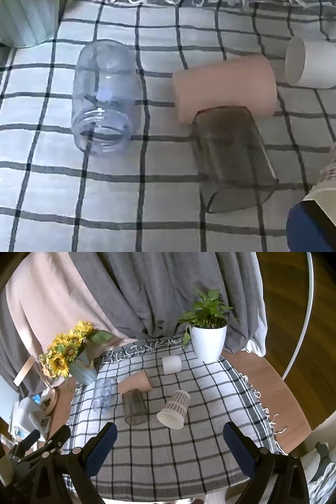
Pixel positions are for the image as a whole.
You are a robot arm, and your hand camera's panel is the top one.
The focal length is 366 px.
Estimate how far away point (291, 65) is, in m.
0.474
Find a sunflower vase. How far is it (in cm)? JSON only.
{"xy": [23, 6], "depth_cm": 45.6}
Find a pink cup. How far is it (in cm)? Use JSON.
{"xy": [225, 89], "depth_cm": 38.0}
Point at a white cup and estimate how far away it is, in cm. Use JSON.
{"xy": [314, 62], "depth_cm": 42.3}
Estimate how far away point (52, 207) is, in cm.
35.0
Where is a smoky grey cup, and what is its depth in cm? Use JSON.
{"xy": [231, 160], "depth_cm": 32.4}
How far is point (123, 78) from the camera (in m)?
0.464
